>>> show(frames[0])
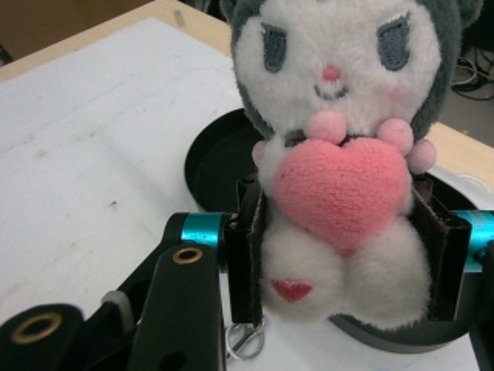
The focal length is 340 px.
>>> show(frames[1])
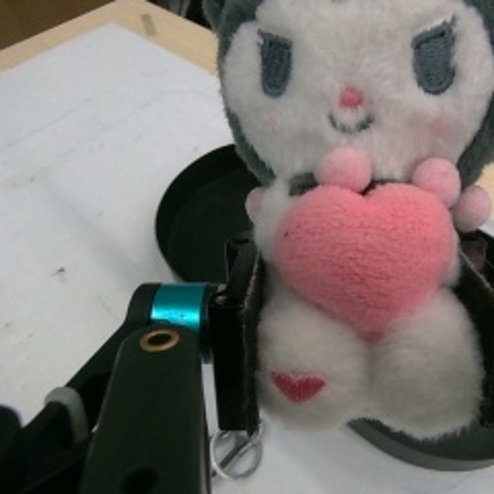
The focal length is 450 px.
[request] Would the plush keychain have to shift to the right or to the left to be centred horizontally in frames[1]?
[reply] left
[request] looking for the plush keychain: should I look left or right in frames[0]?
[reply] right
